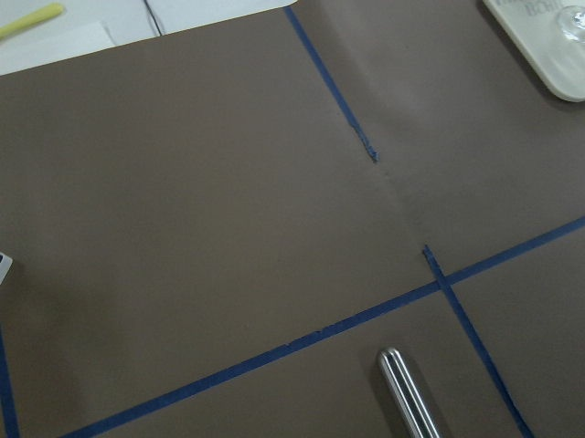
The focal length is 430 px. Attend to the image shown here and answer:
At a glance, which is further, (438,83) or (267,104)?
(438,83)

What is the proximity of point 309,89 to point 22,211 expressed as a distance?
331mm

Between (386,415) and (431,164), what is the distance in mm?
266

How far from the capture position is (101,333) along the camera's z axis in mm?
379

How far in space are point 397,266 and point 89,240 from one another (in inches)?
11.91

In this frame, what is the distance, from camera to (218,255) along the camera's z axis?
1.362 ft

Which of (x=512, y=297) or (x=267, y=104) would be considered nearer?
(x=512, y=297)

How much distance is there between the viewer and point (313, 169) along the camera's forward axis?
0.46 meters

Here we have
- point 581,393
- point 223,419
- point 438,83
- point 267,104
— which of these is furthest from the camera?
point 438,83

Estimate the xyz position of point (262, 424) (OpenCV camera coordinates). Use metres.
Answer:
(-0.026, 0.173, 0.361)

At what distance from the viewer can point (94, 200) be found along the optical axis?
1.398 feet

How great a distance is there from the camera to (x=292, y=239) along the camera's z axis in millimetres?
428

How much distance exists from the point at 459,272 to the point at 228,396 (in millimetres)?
252

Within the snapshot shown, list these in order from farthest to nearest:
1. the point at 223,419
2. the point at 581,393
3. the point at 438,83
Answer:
the point at 438,83, the point at 581,393, the point at 223,419

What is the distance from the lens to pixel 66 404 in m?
0.35

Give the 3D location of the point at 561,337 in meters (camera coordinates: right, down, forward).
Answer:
(0.261, 0.113, 0.412)

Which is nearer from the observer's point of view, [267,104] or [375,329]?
[375,329]

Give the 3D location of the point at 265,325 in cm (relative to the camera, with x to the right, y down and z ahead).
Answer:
(-2.5, 9.6, 39.3)

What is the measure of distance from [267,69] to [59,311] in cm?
34.2

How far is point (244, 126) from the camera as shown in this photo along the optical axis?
1.554 ft

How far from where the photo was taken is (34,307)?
383mm

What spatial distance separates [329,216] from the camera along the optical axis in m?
0.44

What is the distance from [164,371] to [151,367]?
1.2 centimetres
